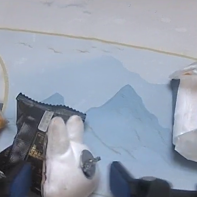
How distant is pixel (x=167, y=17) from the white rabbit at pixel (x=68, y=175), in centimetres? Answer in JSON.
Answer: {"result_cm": 27.7}
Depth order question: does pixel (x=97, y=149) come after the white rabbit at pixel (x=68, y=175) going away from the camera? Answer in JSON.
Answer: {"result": true}
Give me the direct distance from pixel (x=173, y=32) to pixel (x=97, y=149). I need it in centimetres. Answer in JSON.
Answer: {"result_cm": 19.5}
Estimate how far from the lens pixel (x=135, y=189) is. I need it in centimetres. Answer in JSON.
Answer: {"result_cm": 10.4}
